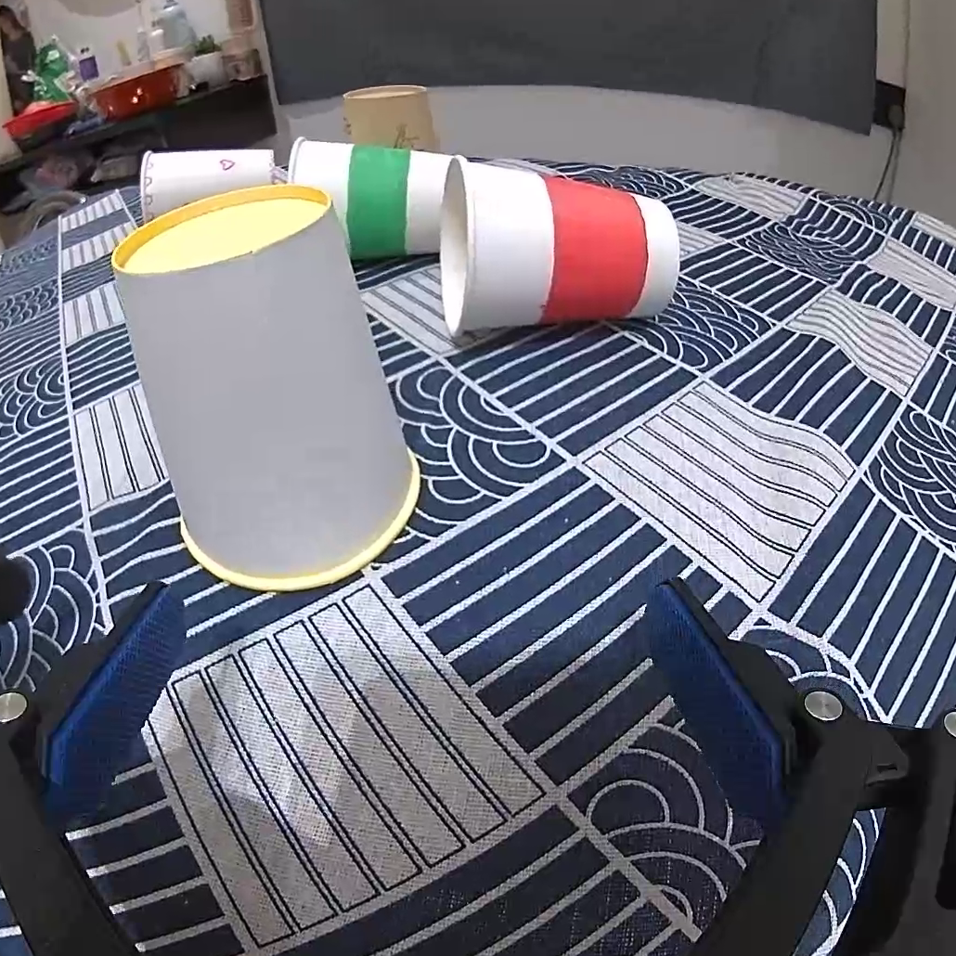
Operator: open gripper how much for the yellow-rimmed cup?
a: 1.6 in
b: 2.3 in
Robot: b
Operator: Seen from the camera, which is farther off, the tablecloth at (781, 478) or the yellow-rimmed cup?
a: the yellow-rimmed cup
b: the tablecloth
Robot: b
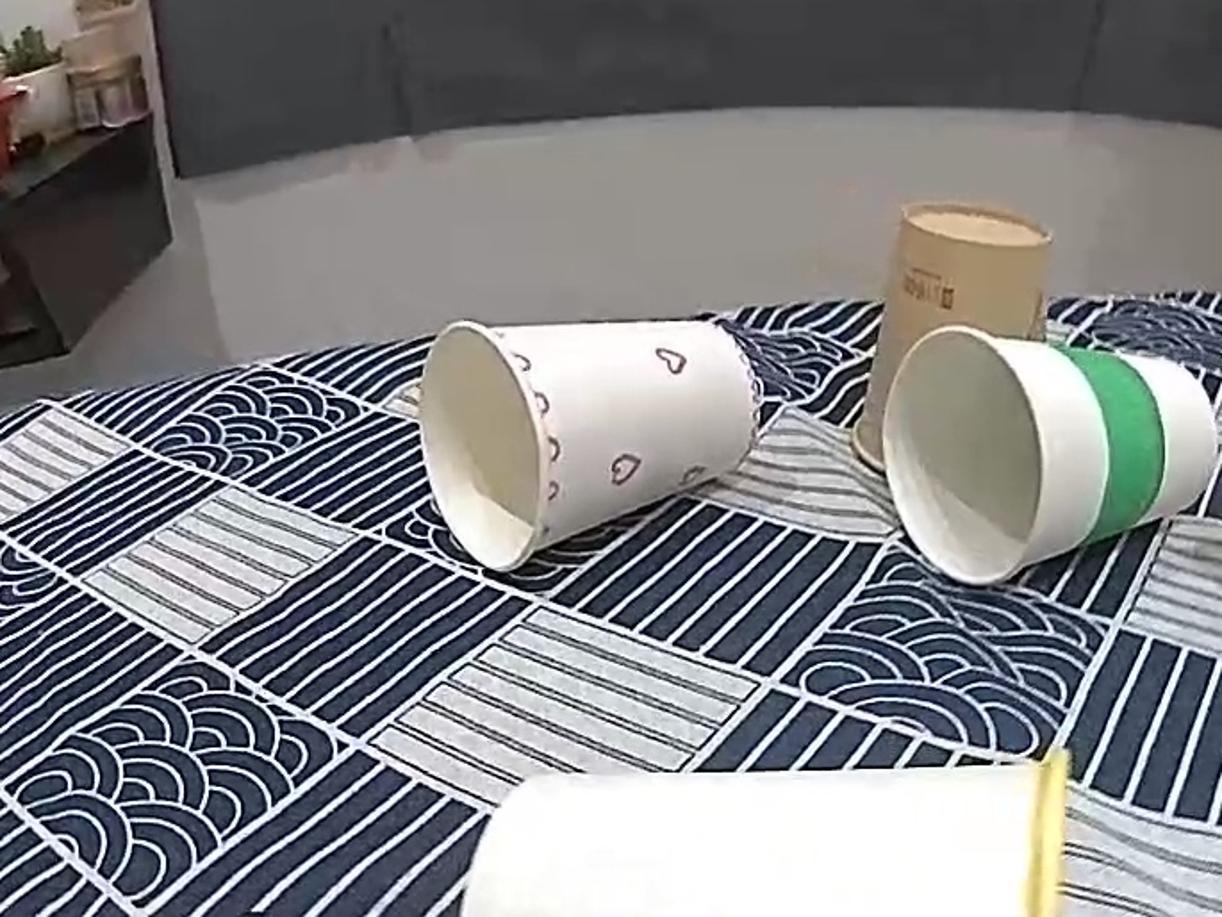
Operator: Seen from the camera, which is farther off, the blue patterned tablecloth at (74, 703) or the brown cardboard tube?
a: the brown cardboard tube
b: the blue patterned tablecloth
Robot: a
